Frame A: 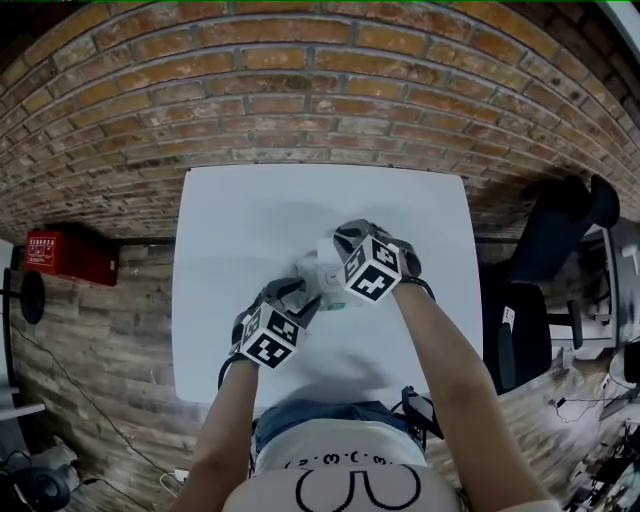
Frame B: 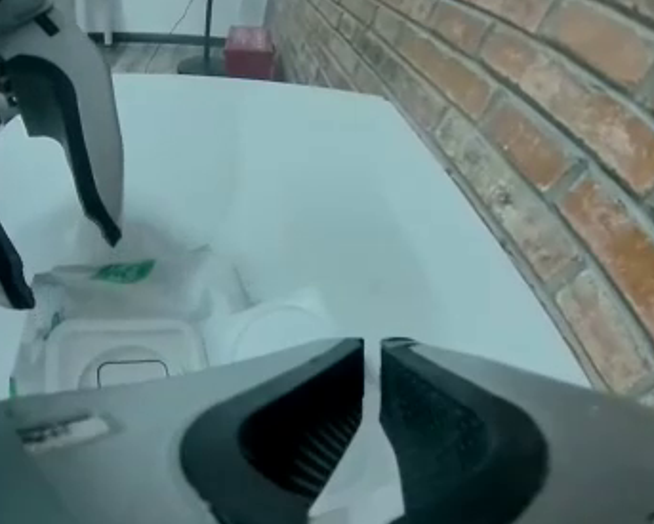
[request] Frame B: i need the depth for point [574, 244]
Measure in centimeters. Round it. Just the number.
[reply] 20
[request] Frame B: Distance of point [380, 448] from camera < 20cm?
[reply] yep
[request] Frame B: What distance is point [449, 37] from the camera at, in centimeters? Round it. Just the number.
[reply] 27
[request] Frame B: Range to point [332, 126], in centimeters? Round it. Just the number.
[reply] 33
